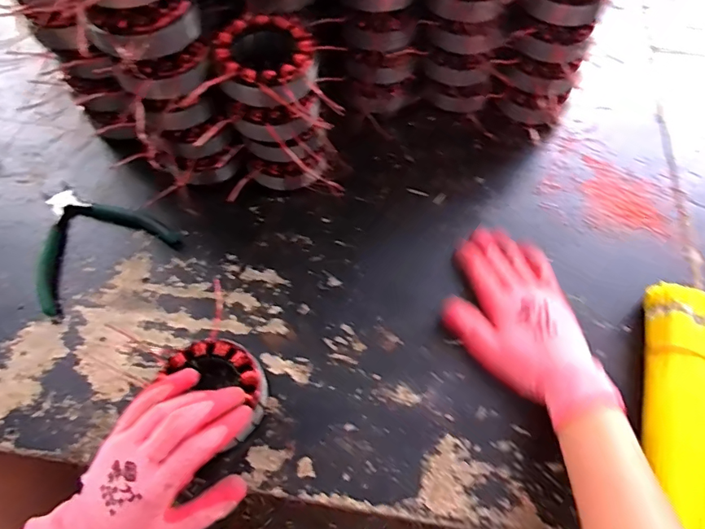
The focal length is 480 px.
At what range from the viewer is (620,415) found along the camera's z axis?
0.352 meters

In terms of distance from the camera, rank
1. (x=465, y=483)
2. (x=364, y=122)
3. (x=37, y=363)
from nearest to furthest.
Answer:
(x=465, y=483), (x=37, y=363), (x=364, y=122)

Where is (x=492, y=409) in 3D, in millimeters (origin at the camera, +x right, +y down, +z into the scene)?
(121, 126, 418)

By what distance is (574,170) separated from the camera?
539mm

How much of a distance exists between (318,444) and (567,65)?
18.08 inches

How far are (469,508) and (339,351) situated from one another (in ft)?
0.542

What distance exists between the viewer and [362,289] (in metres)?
0.470

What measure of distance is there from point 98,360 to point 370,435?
25.0 centimetres

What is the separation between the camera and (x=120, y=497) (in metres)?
0.340

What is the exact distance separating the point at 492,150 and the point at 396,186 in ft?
0.412

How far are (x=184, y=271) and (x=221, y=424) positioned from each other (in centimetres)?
18.4

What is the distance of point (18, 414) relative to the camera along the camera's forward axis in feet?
1.324

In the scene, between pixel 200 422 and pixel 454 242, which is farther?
pixel 454 242

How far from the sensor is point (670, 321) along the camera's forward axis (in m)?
0.417

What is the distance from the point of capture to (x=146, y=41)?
0.369 metres

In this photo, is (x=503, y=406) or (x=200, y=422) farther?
(x=503, y=406)

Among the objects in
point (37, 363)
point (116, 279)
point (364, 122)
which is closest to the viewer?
point (37, 363)

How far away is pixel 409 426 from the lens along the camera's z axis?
408 mm

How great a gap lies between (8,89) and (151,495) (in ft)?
1.672

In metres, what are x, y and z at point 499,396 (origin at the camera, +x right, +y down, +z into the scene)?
(0.130, 0.117, 0.425)

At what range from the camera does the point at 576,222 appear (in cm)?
50.9

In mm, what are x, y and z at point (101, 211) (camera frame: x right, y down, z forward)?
(-259, -55, 495)
